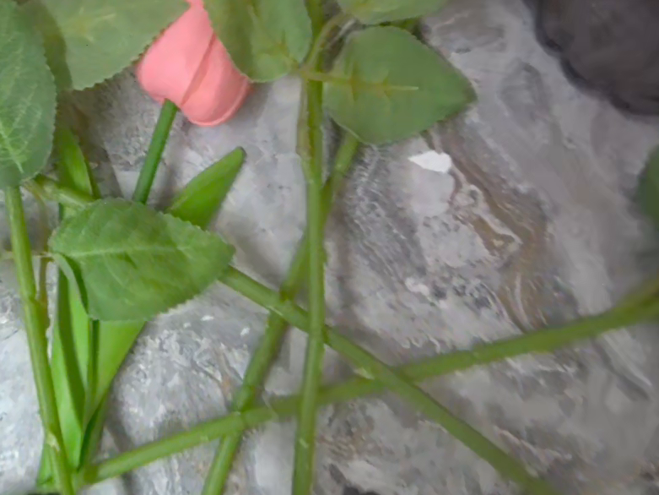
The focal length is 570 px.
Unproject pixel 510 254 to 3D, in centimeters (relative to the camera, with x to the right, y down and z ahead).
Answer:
(5.4, 0.1, 19.6)

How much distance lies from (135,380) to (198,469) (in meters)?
0.03

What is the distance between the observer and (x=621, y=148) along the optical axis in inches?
8.10

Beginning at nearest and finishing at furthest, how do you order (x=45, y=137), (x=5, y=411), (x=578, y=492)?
(x=45, y=137)
(x=5, y=411)
(x=578, y=492)

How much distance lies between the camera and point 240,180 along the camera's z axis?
185 mm

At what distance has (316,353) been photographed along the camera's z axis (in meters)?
0.17

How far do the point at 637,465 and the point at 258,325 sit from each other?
11.7cm

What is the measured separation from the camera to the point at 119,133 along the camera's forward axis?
0.593 ft

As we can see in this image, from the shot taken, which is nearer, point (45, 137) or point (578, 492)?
point (45, 137)

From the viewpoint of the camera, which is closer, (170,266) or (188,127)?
(170,266)

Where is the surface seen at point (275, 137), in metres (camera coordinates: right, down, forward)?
(-0.020, -0.035, 0.189)

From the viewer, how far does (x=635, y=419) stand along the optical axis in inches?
7.74

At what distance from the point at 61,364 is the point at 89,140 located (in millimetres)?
69

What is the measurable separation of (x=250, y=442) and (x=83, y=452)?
5.0 cm

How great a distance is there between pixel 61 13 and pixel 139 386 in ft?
0.36

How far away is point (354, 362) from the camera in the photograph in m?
0.18

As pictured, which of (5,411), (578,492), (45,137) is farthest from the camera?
(578,492)

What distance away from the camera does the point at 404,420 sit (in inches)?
7.32

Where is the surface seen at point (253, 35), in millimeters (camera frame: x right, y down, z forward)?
(-22, -57, 157)

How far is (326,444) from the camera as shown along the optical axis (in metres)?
0.18

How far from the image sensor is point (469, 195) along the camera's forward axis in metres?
0.20

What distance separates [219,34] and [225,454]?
11.4 cm

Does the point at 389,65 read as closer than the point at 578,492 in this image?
Yes
